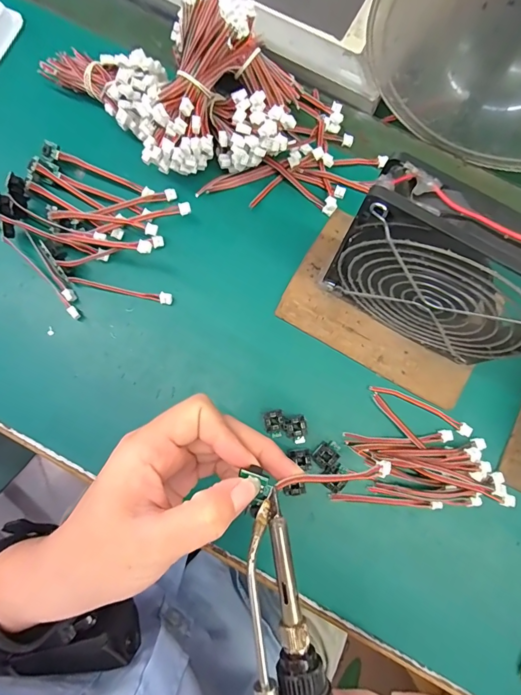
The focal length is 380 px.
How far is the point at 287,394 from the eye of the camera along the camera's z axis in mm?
271

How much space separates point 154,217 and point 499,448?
300 mm

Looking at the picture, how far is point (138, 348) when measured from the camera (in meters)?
0.273

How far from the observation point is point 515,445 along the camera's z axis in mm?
262

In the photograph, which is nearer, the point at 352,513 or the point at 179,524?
the point at 179,524

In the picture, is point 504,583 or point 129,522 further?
point 504,583

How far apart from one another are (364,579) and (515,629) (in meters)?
0.103

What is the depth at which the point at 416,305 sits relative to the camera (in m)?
0.226

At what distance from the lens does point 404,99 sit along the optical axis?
283 millimetres

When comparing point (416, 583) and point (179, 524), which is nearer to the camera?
point (179, 524)

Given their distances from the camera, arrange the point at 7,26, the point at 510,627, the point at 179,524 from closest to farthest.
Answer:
the point at 179,524 → the point at 510,627 → the point at 7,26

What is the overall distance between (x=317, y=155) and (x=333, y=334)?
0.142 m

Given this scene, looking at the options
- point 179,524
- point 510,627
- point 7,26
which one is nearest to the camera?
point 179,524

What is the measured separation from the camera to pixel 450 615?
0.249m

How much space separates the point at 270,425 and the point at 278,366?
4.3 cm

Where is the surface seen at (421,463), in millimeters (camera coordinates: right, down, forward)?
(108, 78, 253)

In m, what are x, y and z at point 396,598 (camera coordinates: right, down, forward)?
(0.090, 0.166, 0.250)

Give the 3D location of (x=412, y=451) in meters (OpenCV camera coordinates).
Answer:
(0.103, 0.071, 0.257)

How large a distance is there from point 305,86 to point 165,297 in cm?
21.1

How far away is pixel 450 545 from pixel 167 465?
20.5 cm

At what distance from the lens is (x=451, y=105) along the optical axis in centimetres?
28.2

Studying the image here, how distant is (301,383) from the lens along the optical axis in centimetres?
27.2

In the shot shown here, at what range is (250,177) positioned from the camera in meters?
0.296
